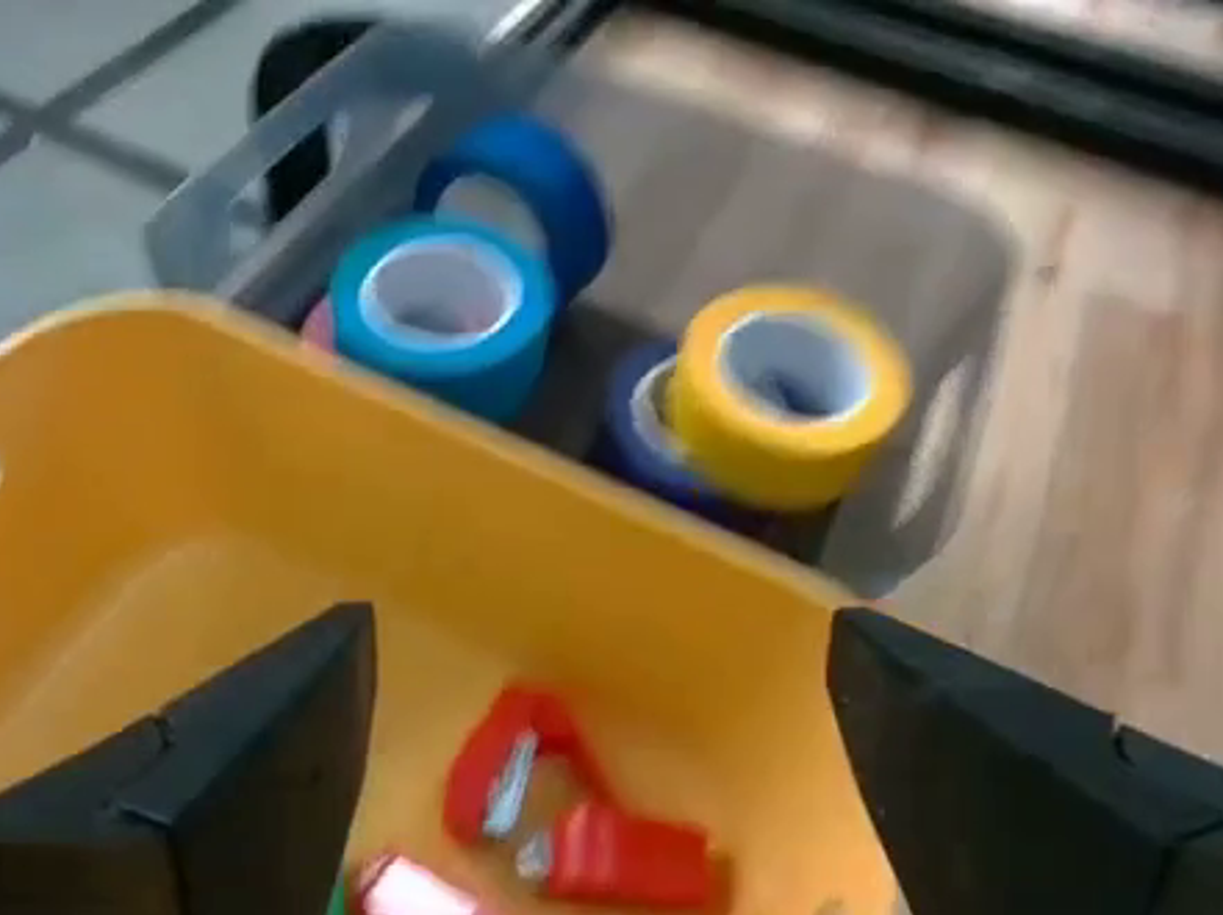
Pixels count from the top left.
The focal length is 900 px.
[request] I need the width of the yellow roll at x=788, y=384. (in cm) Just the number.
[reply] 5.8
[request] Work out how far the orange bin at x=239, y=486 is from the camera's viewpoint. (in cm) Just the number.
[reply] 23.8
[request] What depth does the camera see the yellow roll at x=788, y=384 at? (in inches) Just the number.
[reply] 10.2
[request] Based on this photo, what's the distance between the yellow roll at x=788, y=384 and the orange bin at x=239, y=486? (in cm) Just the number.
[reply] 15.6
